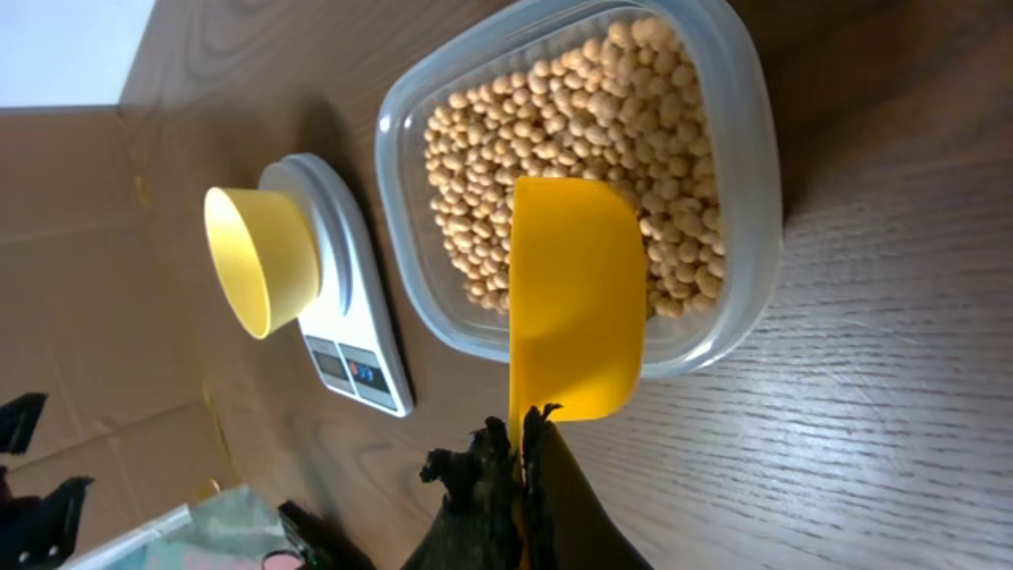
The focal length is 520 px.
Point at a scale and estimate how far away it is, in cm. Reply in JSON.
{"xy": [342, 322], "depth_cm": 42.3}
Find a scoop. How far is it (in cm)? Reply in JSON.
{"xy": [578, 266], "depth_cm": 11.4}
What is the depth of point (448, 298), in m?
0.234
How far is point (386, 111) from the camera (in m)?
0.215
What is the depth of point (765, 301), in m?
0.131
